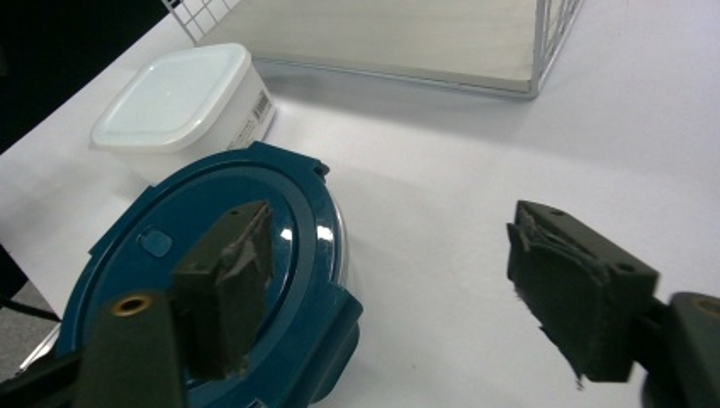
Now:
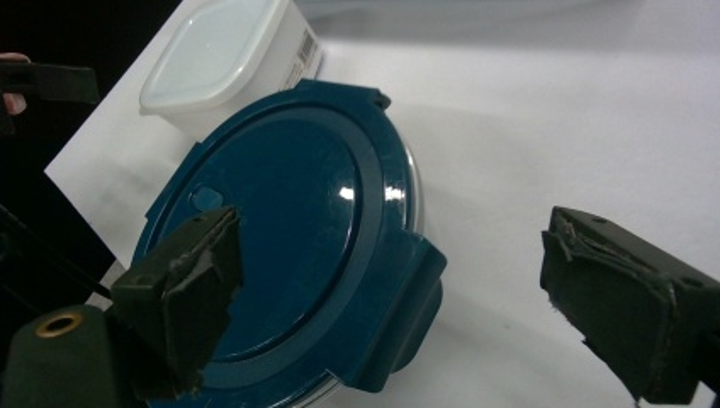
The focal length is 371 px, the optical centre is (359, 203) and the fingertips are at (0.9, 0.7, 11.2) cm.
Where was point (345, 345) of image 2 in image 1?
[272, 378]
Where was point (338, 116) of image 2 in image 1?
[283, 178]
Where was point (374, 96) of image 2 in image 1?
[316, 164]
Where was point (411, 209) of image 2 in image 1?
[337, 265]
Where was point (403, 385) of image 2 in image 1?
out of view
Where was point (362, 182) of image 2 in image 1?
[299, 238]
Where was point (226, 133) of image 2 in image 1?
[180, 181]
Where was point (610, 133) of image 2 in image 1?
[501, 209]
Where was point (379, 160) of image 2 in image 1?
[314, 221]
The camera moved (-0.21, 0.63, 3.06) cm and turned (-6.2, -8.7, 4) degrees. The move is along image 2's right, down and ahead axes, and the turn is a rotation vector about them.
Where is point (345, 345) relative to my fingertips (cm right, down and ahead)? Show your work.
Same point in image 1: (272, 378)
Lens distortion: small
Without the rotation = (272, 378) rotated by (6.2, 8.7, -4) degrees = (342, 331)
Disparity in y = 331 - 345 = -14 px
Pixels from centre = 331 - 203 = 128 px
Depth = (focal length × move down - pixels from centre × move ahead) / disparity = (371 × 0.63 - 128 × 3.06) / (-14) = (233.73 - 391.68) / (-14) = -157.95 / (-14) = 11.3 cm
Right of the camera = (x - centre x) × depth / focal length = (345 - 359) × 11.3 / 371 = -0.4 cm
Down from the camera = (y - centre y) × depth / focal length = (345 - 203) × 11.3 / 371 = 4.3 cm
From the fingertips = (right, down, depth) - fingertips = (-0.4, 4.3, 11.3) - (0.9, 0.7, 11.2) = (-1.3, 3.6, 0.1) cm
Would the fingertips close on that exact spot? no
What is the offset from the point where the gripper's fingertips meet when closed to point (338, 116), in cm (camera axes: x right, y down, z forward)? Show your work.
Same point in image 1: (283, 178)
Lens distortion: small
Without the rotation = (283, 178) rotated by (6.2, 8.7, -4) degrees = (337, 141)
Disparity in y = 141 - 116 = 25 px
Pixels from centre = 141 - 203 = -62 px
Depth = (focal length × move down - pixels from centre × move ahead) / disparity = (371 × 0.63 - (-62) × 3.06) / 25 = (233.73 - (-189.72)) / 25 = 423.45 / 25 = 16.9 cm
Right of the camera = (x - centre x) × depth / focal length = (338 - 359) × 16.9 / 371 = -1.0 cm
Down from the camera = (y - centre y) × depth / focal length = (116 - 203) × 16.9 / 371 = -4.0 cm
From the fingertips = (right, down, depth) - fingertips = (-1.0, -4.0, 16.9) - (0.9, 0.7, 11.2) = (-1.9, -4.7, 5.7) cm
Would the fingertips close on that exact spot? no
